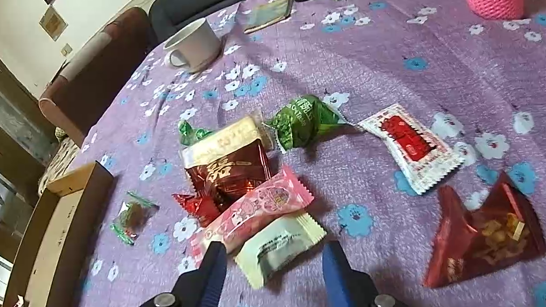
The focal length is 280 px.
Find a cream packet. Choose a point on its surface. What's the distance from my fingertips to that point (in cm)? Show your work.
Where the fingertips would meet: pixel (275, 257), depth ≈ 12.9 cm
Cream packet: pixel (280, 250), depth ≈ 15.1 cm
Forward = object depth − fingertip depth = 15.1 − 12.9 = 2.2 cm
Right of the fingertips ≈ 0.3 cm
Down from the fingertips ≈ 0.2 cm
Distance = √(forward² + right² + down²) = √(2.2² + 0.3² + 0.2²) = 2.2 cm
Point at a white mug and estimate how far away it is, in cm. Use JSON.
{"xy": [192, 46], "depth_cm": 36.7}
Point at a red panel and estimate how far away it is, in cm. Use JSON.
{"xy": [410, 149], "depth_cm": 15.6}
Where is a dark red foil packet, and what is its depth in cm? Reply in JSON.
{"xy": [226, 164], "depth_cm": 19.8}
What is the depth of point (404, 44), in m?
0.225
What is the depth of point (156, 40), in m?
1.441
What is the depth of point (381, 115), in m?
0.182
